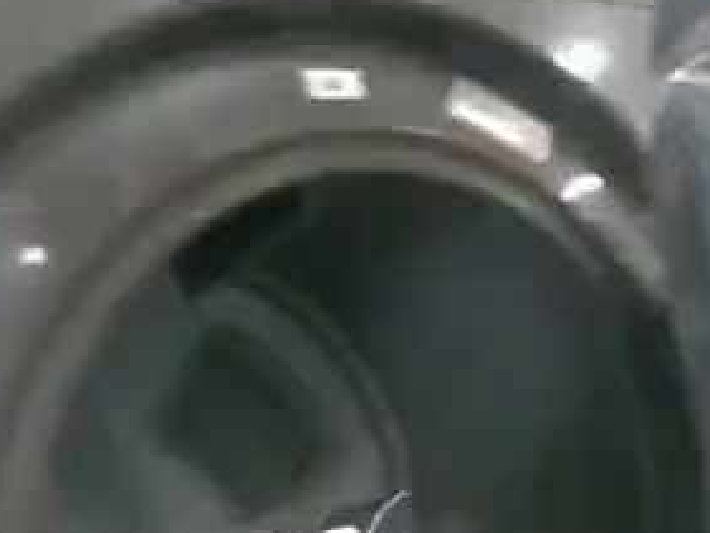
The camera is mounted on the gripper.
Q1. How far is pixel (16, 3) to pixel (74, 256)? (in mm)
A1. 108

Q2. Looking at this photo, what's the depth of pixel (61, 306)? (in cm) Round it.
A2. 38

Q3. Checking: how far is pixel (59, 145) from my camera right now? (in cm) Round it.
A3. 39

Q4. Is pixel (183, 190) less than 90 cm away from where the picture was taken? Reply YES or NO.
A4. YES

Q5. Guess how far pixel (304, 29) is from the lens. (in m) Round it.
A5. 0.46

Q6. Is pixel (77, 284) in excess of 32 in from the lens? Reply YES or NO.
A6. NO

